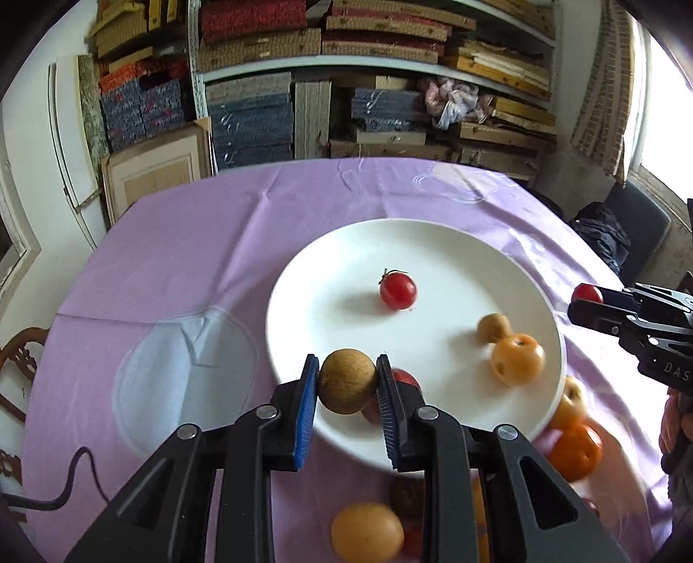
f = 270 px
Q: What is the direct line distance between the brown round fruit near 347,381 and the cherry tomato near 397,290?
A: 0.13 m
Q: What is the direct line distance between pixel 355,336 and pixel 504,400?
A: 0.14 m
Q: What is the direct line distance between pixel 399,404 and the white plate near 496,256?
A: 0.25 m
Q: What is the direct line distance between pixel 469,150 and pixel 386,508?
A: 1.42 m
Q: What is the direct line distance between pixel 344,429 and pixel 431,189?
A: 0.43 m
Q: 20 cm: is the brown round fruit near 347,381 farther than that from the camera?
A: no
